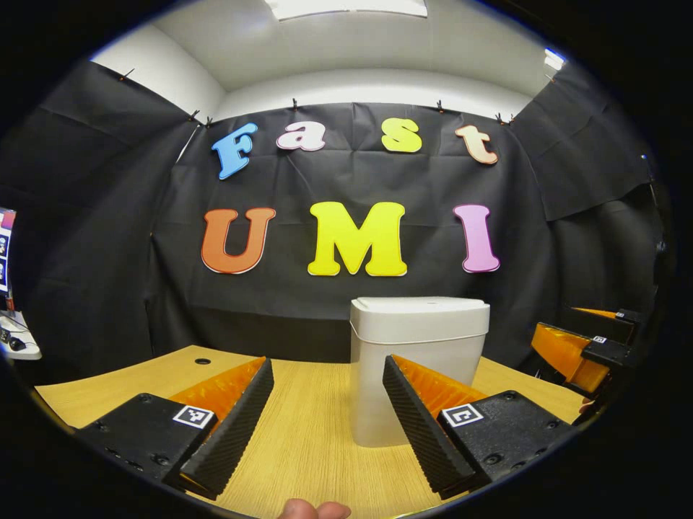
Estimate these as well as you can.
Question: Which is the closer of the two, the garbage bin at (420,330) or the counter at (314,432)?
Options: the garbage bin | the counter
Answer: the garbage bin

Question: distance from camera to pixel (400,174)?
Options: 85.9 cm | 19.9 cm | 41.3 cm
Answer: 85.9 cm

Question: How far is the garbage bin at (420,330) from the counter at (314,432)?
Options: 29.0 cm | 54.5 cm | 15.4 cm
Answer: 29.0 cm

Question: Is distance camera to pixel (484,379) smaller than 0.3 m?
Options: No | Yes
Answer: No

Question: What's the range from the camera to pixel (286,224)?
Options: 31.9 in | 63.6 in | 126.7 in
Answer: 31.9 in

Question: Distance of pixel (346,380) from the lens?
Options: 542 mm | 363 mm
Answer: 542 mm

